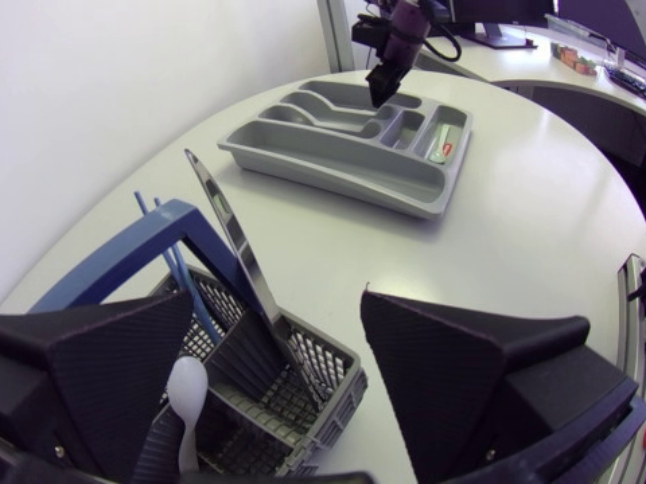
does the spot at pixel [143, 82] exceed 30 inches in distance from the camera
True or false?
False.
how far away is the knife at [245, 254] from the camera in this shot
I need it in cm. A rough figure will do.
Roughly 15 centimeters from the viewpoint.
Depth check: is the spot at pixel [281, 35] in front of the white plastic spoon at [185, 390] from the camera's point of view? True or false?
False.
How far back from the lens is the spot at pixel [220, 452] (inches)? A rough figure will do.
8 inches from the camera.
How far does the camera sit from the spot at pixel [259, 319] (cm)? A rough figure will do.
Its depth is about 18 centimeters.
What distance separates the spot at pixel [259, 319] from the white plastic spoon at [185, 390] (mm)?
Just about 66 millimeters.
